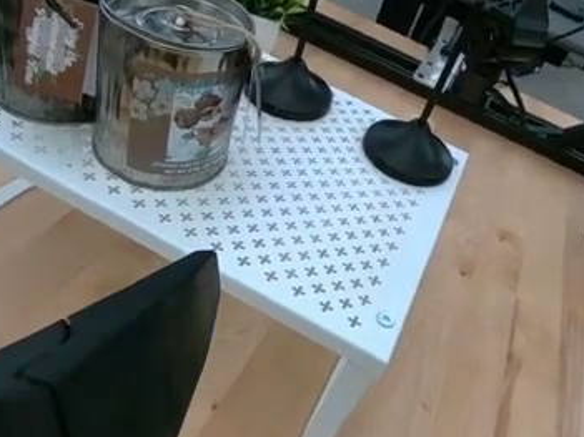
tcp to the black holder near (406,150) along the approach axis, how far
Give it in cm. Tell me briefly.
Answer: 26.7 cm or so.
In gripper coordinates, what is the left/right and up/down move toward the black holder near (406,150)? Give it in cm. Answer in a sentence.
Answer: Go 2.6 cm right and 6.1 cm down.
